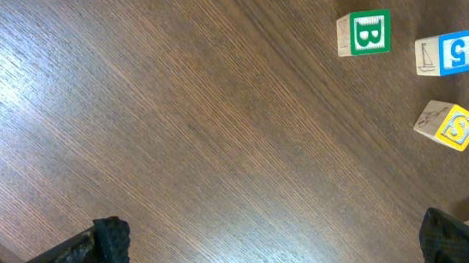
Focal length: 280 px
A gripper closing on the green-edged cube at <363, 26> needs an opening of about 4cm.
